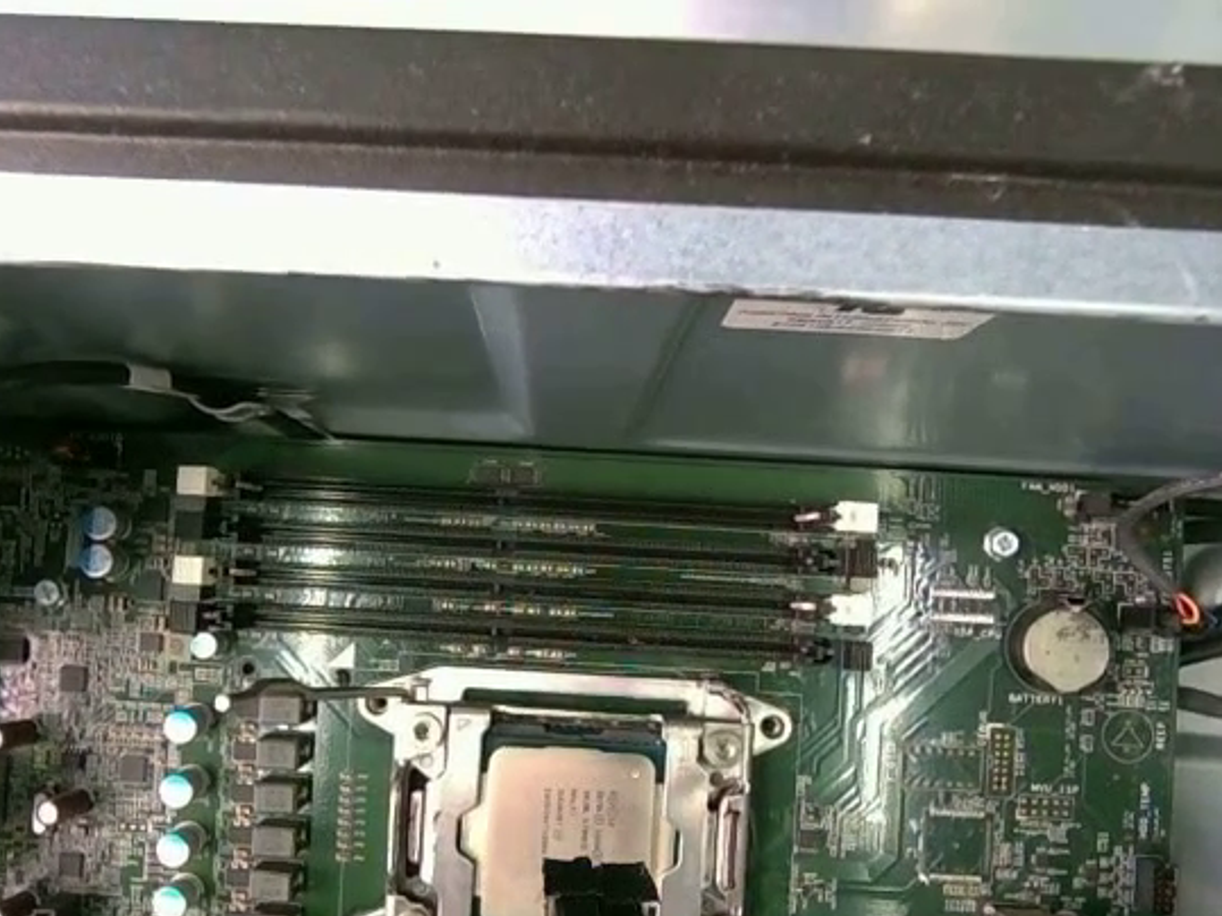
Tell me how wide the coin battery is.
[a] 23 millimeters
[b] 12 millimeters
=> [a]
What is the direct line distance between the cpu cover @ column 409, row 815 and the coin battery @ column 1059, row 651?
[a] 156 millimeters
[b] 226 millimeters
=> [a]
